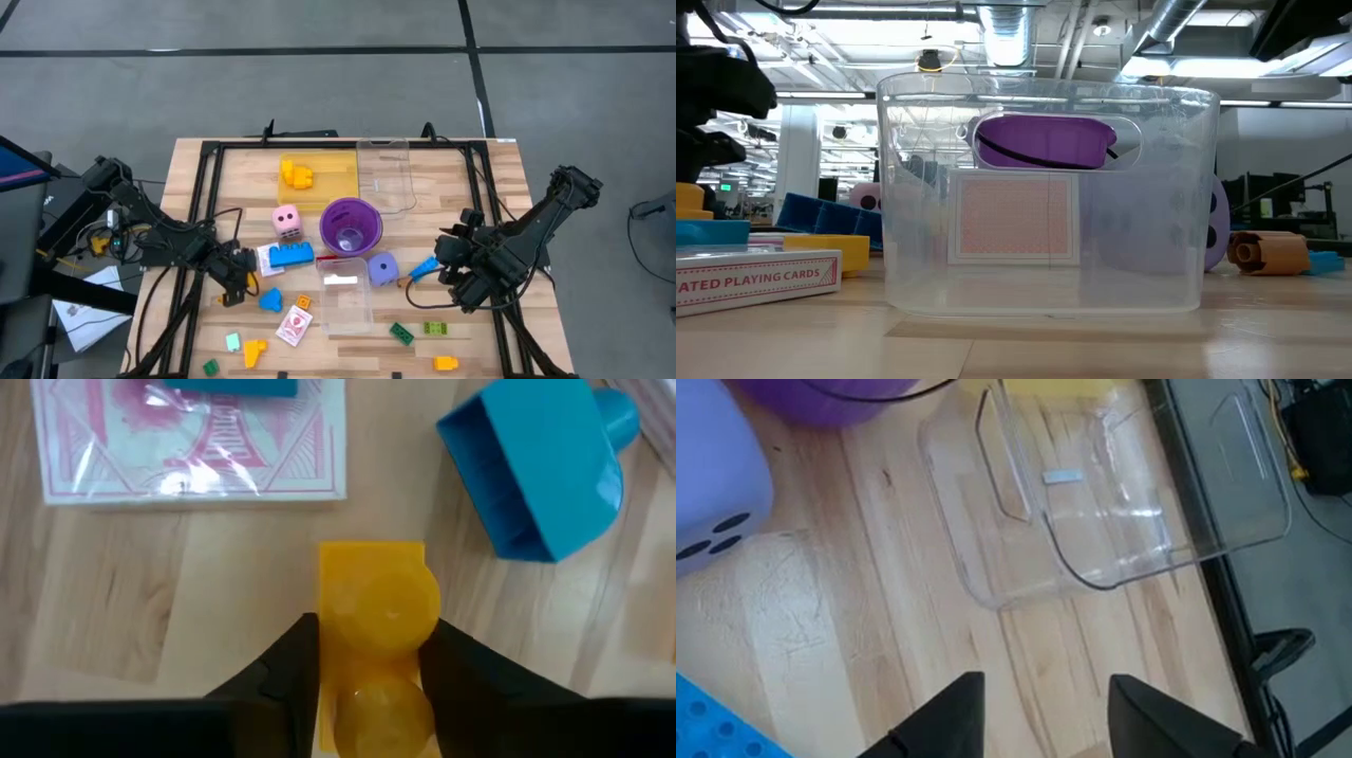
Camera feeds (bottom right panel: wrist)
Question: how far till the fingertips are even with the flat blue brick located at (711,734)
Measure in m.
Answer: Roughly 0.112 m.

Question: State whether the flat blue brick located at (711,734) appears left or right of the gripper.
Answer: Left.

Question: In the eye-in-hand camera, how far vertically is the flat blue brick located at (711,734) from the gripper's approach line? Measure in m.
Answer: 0.088 m down.

